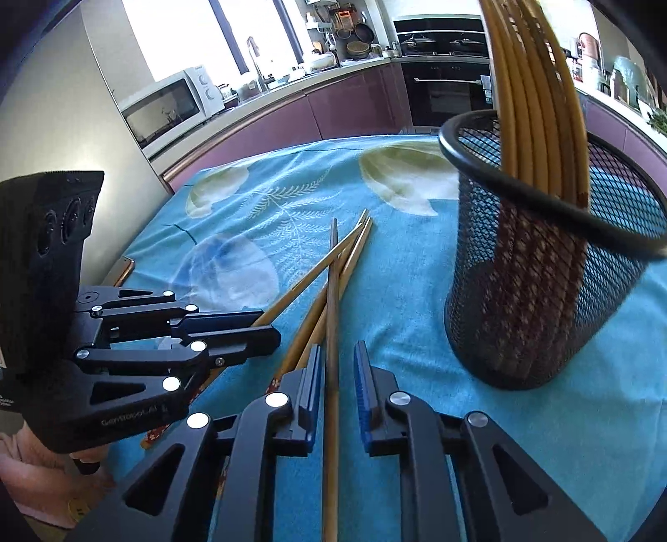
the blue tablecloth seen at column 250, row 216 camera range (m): 0.25
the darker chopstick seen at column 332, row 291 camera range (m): 0.15
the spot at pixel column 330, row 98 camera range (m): 1.01
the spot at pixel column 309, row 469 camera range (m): 0.10
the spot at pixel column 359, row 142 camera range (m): 0.27
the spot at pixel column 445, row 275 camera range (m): 0.15
